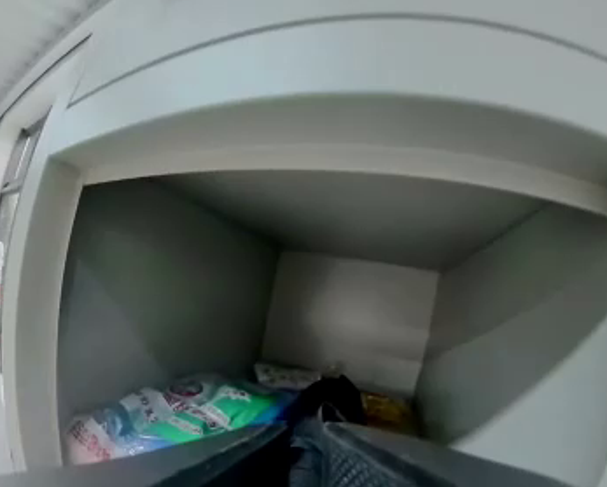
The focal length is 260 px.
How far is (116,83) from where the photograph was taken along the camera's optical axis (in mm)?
97

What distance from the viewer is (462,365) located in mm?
217

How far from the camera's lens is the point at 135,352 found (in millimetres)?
201

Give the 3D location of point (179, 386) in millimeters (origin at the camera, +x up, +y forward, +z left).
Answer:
(-132, 216, 120)

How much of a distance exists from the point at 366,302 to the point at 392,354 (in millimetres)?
97

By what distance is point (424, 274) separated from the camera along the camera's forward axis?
1.306 ft

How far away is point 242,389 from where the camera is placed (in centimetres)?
22.5

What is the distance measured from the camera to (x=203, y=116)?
0.253ft

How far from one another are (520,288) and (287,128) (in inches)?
7.14

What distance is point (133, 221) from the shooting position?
200 mm

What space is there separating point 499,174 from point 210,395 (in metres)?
0.254

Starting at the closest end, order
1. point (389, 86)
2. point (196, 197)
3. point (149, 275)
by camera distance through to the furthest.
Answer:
1. point (389, 86)
2. point (149, 275)
3. point (196, 197)

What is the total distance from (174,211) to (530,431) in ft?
1.030

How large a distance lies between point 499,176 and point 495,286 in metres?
0.176

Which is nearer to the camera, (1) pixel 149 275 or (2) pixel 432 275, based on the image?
(1) pixel 149 275

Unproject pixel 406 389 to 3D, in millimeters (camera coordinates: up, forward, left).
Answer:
(-235, 372, -170)

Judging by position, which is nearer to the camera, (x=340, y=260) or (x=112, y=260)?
(x=112, y=260)

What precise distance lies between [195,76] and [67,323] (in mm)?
180

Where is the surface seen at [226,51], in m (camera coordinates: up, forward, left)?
(0.062, 0.076, 0.024)

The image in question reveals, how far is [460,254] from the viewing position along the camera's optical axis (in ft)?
0.929

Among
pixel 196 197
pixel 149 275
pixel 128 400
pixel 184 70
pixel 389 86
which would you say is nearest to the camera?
pixel 389 86

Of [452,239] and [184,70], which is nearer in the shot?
[184,70]

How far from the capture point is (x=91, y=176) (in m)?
0.119
